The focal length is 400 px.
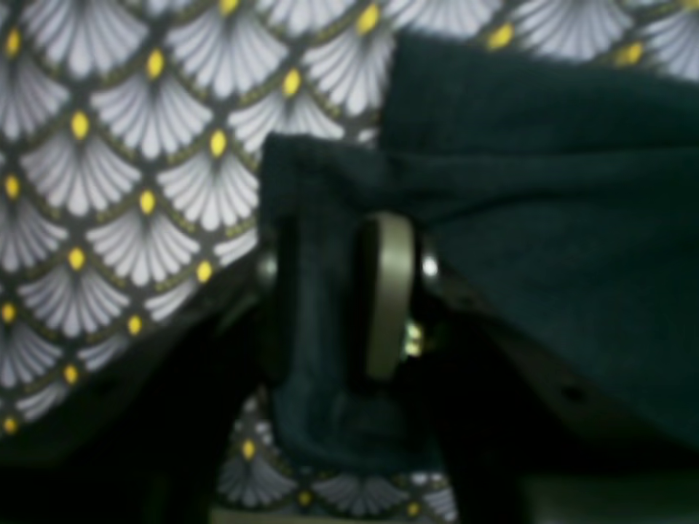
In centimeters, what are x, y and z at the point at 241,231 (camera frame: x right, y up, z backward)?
(-3.3, 0.9, -12.1)

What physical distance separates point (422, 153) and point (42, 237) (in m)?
0.115

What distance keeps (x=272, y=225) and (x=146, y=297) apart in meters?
0.050

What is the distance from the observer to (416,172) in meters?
0.111

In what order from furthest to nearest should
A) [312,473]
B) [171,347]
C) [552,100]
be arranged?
[312,473] → [552,100] → [171,347]

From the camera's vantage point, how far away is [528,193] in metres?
0.116

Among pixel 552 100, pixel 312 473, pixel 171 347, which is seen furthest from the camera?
pixel 312 473

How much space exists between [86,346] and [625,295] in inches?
6.74

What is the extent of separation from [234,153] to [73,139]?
4.6cm

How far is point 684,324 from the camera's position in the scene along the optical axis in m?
0.129

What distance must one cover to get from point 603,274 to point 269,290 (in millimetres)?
102

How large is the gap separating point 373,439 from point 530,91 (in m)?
0.108

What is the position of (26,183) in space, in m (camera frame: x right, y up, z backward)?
(-0.095, 0.023, -0.112)

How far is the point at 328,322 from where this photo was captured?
0.113 m

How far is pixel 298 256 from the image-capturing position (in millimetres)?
110

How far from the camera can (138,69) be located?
4.34 inches

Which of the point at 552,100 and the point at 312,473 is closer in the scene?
the point at 552,100

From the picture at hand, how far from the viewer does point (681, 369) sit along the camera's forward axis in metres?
0.129

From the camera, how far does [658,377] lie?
0.129 metres

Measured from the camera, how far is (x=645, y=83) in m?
0.116

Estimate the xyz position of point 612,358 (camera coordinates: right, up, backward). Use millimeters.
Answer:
(83, -30, -126)

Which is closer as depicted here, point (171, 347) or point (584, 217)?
point (171, 347)
